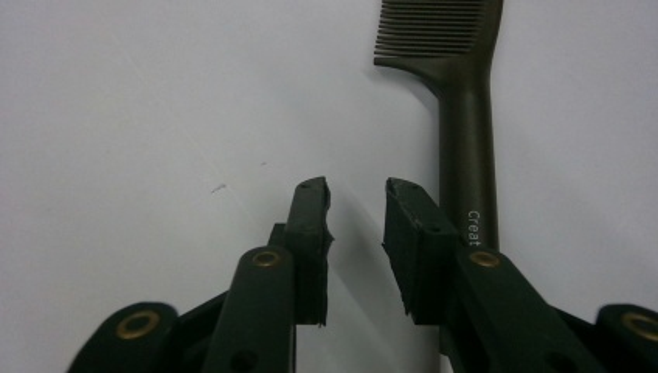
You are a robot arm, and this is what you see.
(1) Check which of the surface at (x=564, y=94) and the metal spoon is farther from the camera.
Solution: This photo doesn't show any metal spoon.
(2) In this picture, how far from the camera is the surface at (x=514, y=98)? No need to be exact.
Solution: around 14 centimetres
